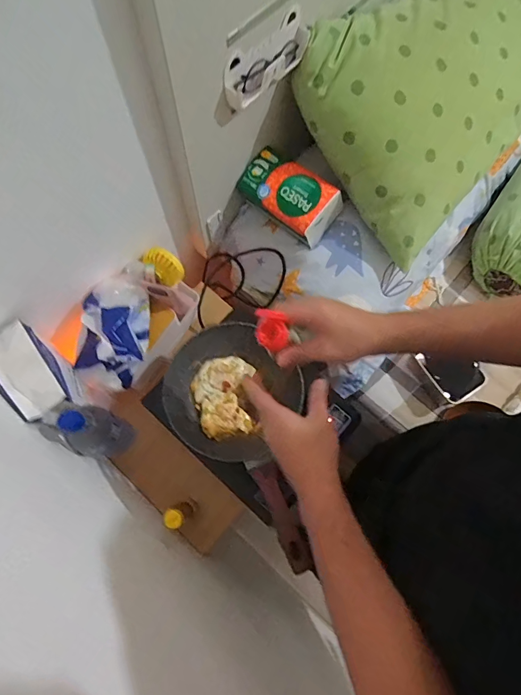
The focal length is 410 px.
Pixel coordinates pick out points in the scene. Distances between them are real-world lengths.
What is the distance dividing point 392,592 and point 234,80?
2.221 feet

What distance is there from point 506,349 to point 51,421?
64.8cm

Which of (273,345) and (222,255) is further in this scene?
(222,255)

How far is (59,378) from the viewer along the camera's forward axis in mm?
623

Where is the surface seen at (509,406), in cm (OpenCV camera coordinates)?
(51.5, 12.2, 84.0)

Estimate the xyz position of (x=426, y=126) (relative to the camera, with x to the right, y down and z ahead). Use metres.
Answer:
(0.282, -0.375, 0.695)

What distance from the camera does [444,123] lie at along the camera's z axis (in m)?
0.704

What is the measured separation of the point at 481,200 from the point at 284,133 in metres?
0.484

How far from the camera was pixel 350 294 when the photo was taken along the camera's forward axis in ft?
2.711

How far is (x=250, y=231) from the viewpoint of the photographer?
2.999 feet

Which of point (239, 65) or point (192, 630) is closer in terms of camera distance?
point (192, 630)

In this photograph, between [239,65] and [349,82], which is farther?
[349,82]

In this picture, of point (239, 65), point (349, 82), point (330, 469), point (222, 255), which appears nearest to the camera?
point (330, 469)

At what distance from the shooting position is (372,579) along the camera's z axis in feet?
1.241

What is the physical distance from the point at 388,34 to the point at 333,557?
0.770 metres

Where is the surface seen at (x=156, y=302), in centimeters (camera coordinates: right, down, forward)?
(-19.7, -8.5, 77.5)

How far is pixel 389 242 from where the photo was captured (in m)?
0.771

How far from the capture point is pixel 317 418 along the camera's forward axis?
47.1 centimetres

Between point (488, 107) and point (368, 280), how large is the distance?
37.2 cm

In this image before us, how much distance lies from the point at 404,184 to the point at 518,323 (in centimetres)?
40.3

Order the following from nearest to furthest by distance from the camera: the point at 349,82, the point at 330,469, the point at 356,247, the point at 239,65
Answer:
1. the point at 330,469
2. the point at 239,65
3. the point at 349,82
4. the point at 356,247

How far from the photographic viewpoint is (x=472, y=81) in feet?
2.351

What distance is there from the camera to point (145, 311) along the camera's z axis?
0.739 meters
